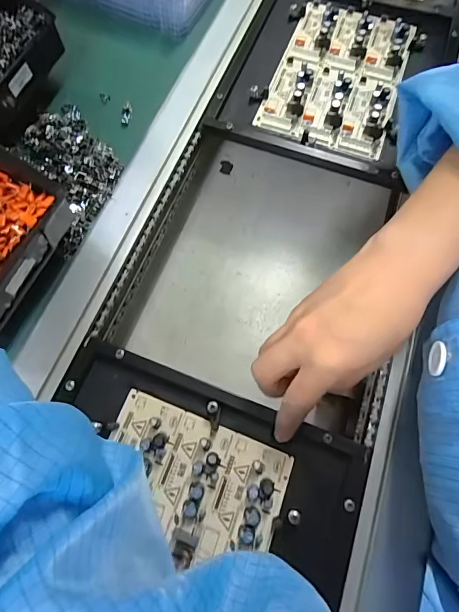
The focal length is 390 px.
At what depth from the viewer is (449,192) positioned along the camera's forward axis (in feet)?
0.854

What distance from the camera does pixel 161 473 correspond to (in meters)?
0.312

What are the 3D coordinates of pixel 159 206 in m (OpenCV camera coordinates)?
(-0.069, -0.100, 0.377)

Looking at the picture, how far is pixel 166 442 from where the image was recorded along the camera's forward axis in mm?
315

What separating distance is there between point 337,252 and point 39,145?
349mm

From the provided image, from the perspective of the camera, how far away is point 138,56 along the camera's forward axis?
421 mm

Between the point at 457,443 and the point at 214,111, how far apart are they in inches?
13.89

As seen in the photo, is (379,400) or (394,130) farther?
(394,130)

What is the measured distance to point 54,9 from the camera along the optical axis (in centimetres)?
43.2

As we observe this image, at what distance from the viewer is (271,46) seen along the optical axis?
43.2 centimetres

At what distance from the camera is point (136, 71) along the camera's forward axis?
0.414 m

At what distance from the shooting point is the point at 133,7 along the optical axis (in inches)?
16.27

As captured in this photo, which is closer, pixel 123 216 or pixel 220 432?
pixel 220 432

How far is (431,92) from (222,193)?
27.1 centimetres

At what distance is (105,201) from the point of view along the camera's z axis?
368mm

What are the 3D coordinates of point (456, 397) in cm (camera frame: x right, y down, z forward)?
(11.7, 4.6, 21.2)

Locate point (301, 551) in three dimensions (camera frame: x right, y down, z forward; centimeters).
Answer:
(4.8, 16.0, 28.7)

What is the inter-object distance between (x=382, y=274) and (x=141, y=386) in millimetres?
204

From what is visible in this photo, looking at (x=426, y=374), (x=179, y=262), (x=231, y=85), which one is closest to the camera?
(x=426, y=374)

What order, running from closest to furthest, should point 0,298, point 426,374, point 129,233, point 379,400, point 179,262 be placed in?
point 426,374
point 0,298
point 379,400
point 129,233
point 179,262

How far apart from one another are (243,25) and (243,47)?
41 mm

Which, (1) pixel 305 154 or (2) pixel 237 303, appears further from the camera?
(2) pixel 237 303

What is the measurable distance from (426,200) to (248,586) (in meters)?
0.241
